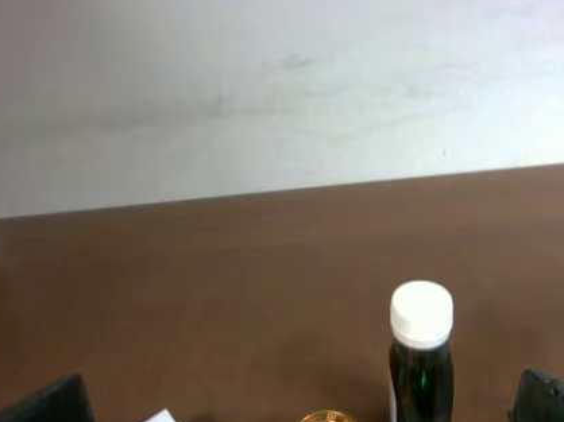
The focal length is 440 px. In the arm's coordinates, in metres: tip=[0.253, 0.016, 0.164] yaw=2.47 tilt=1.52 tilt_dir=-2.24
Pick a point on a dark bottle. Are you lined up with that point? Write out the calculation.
Dark bottle: at (420, 360)
Where the gripper would land, going straight down: below the picture
Error right in the picture: about 0.047 m
Error up in the picture: about 0.090 m
Picture right, in the arm's axes = (cos(yaw), sin(yaw)) = (cos(2.47), sin(2.47)) = (-0.783, 0.622)
Picture up, in the arm's axes = (-sin(yaw), cos(yaw)) = (-0.622, -0.783)
Move = error right * picture right + error up * picture up = 0.047 * (-0.783, 0.622) + 0.090 * (-0.622, -0.783) = (-0.093, -0.041) m
Goal = tip + move = (0.253, 0.016) + (-0.093, -0.041) = (0.160, -0.025) m
Distance to move = sqrt((-0.093)^2 + (-0.041)^2) = 0.102 m
Lined up (within 0.02 m)? 0.102 >= 0.02, so no
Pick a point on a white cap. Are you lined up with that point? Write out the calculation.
White cap: at (420, 318)
Where the gripper would land, going straight down: below the picture
Error right in the picture: about 0.049 m
Error up in the picture: about 0.096 m
Picture right, in the arm's axes = (cos(yaw), sin(yaw)) = (cos(2.47), sin(2.47)) = (-0.783, 0.622)
Picture up, in the arm's axes = (-sin(yaw), cos(yaw)) = (-0.622, -0.783)
Move = error right * picture right + error up * picture up = 0.049 * (-0.783, 0.622) + 0.096 * (-0.622, -0.783) = (-0.098, -0.045) m
Goal = tip + move = (0.253, 0.016) + (-0.098, -0.045) = (0.155, -0.029) m
Distance to move = sqrt((-0.098)^2 + (-0.045)^2) = 0.108 m
Lined up (within 0.02 m)? 0.108 >= 0.02, so no
